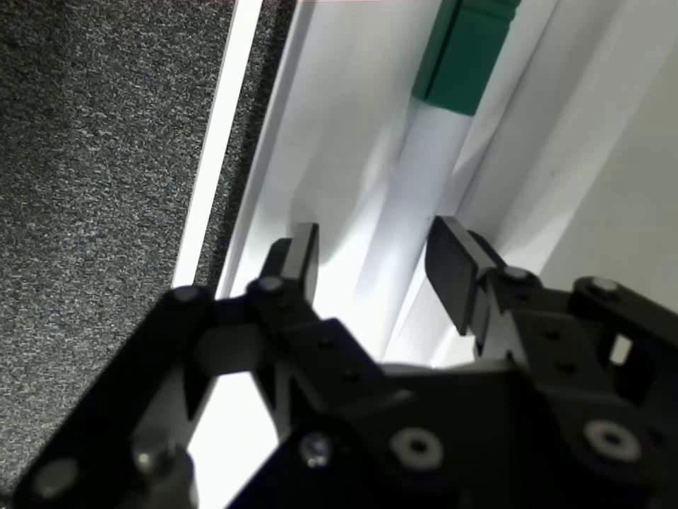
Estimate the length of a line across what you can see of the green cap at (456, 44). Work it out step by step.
Physical size ~ 1.9 cm
Endpoints: (431, 35), (496, 60)
Size in pixels = sqrt((496 - 431)**2 + (60 - 35)**2) = 70 px
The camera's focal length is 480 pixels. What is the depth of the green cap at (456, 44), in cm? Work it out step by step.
Depth = focal length * physical size / size in pixels = 480 * 1.9 / 70 = 13.0 cm
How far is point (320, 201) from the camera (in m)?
0.163
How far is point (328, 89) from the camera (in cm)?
13.8
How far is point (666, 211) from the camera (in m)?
0.373
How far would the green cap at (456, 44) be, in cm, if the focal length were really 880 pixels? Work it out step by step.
Depth = focal length * physical size / size in pixels = 880 * 1.9 / 70 = 23.9 cm
